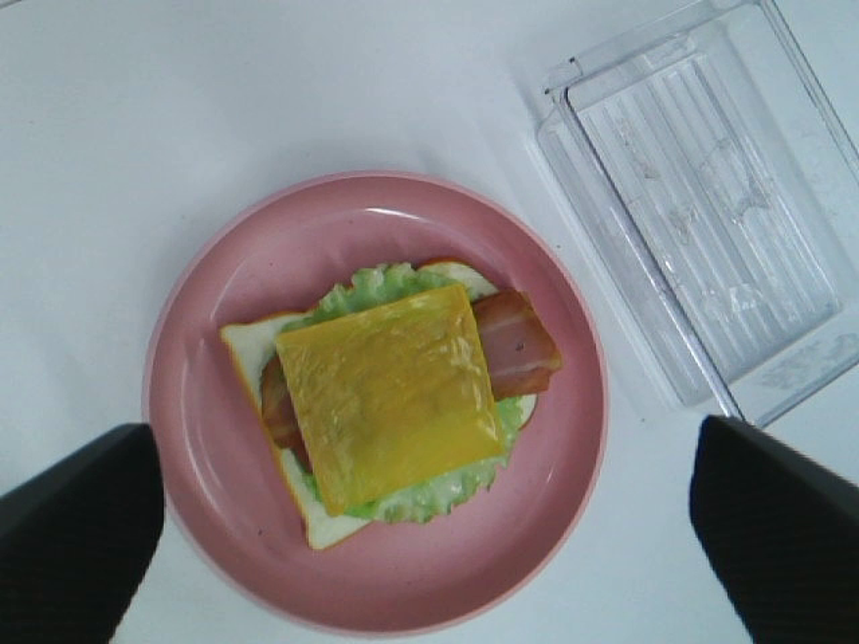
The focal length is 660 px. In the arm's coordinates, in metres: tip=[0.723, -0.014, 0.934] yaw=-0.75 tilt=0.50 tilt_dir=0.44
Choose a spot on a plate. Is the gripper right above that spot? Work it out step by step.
Plate: at (400, 577)
Where the gripper would land: (339, 402)
Gap right in the image ≈ 0.033 m
Gap up in the image ≈ -0.081 m
Image right, in the arm's axes = (cos(yaw), sin(yaw)) = (cos(-0.75), sin(-0.75)) = (0.732, -0.682)
Image up, in the arm's axes = (-sin(yaw), cos(yaw)) = (0.682, 0.732)
Move = gap right × image right + gap up × image up = 0.033 × (0.732, -0.682) + (-0.081) × (0.682, 0.732) = (-0.031, -0.082) m
Goal = tip + move = (0.723, -0.014) + (-0.031, -0.082) = (0.692, -0.096) m
Length of the move = √((-0.031)² + (-0.082)²) = 0.088 m
Lined up (within 0.02 m)? 0.088 ≥ 0.02, so no
